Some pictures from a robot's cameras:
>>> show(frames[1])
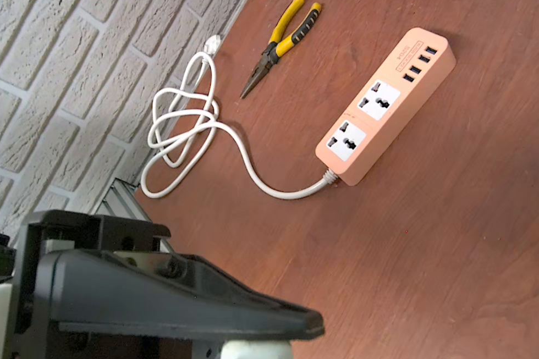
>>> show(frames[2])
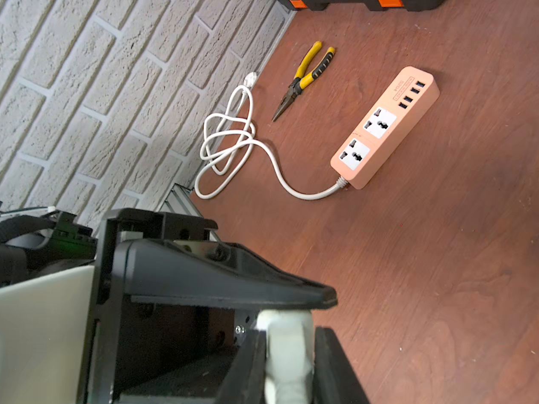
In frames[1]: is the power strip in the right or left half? right
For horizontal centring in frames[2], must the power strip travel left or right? left
